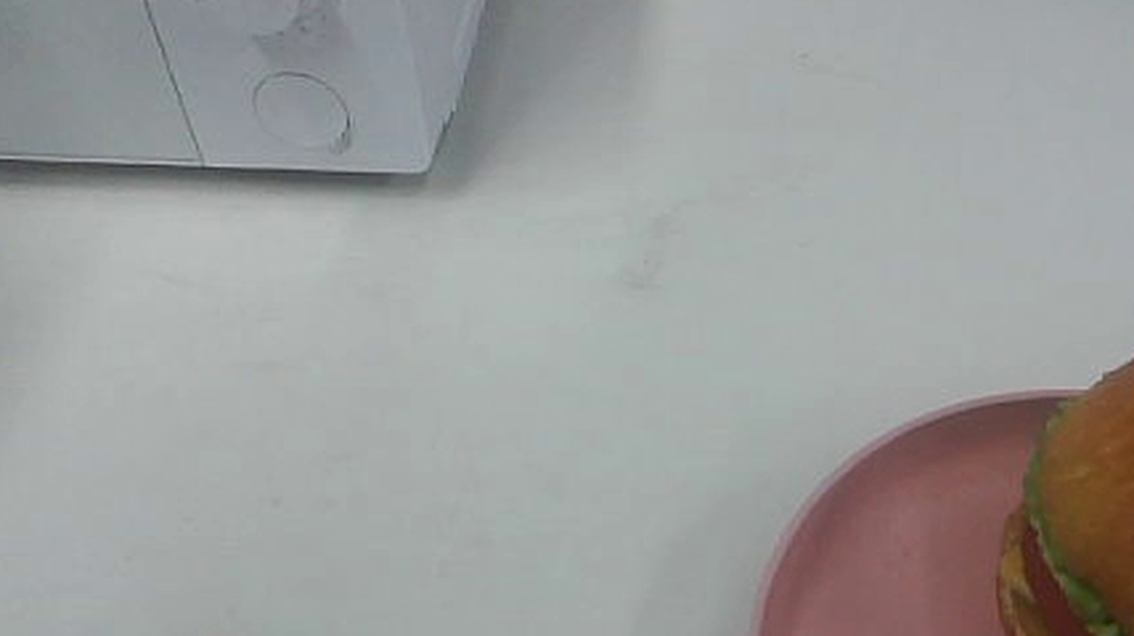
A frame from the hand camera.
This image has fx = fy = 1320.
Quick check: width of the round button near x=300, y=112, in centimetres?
About 3.6 cm.
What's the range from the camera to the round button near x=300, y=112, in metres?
Roughly 0.507 m.
